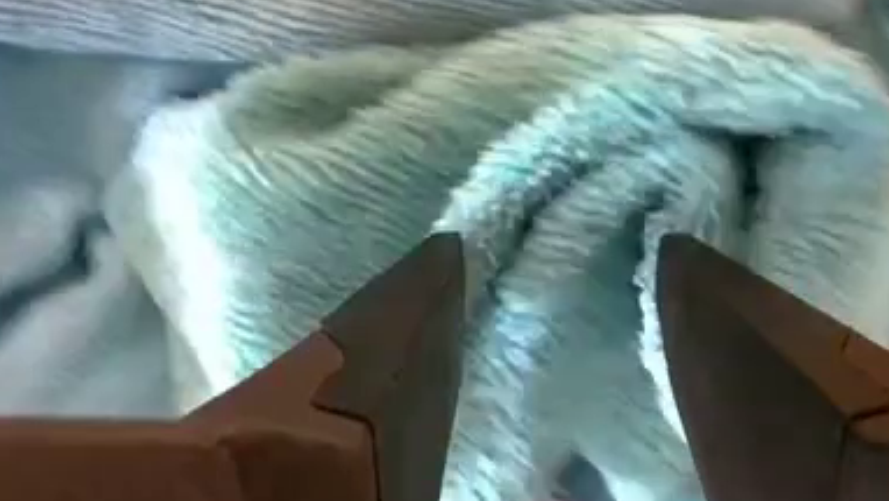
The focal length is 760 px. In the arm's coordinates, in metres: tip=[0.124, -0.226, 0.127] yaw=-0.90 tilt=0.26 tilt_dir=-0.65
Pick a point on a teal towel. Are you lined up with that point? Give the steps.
Teal towel: pixel (575, 136)
Spot straight below the gripper: (563, 264)
Error right in the picture ≈ 0.004 m
Error up in the picture ≈ 0.019 m
Picture right, in the arm's axes = (cos(yaw), sin(yaw)) = (cos(-0.90), sin(-0.90)) = (0.622, -0.783)
Picture up, in the arm's axes = (-sin(yaw), cos(yaw)) = (0.783, 0.622)
Move = error right × picture right + error up × picture up = 0.004 × (0.622, -0.783) + 0.019 × (0.783, 0.622) = (0.017, 0.009) m
New position = tip + move = (0.124, -0.226) + (0.017, 0.009) = (0.141, -0.217) m
Length of the move = √(0.017² + 0.009²) = 0.019 m
Lined up (within 0.02 m)? 0.019 < 0.02, so yes
